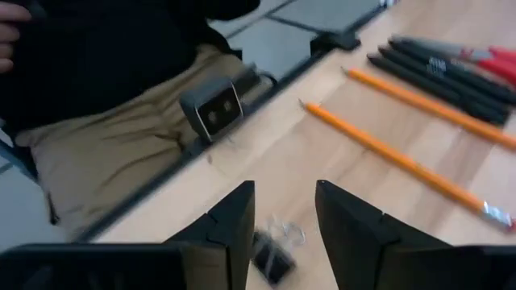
<question>Which way, up or down in its own camera frame, should the end effector shift to point directly at the black binder clip seen at (272, 257)?</question>
<answer>Down, as the camera sees it.</answer>
<question>How far ahead of your fingertips is the black binder clip seen at (272, 257), counting only the way the gripper faces?</question>
<answer>Around 3.4cm to go.</answer>
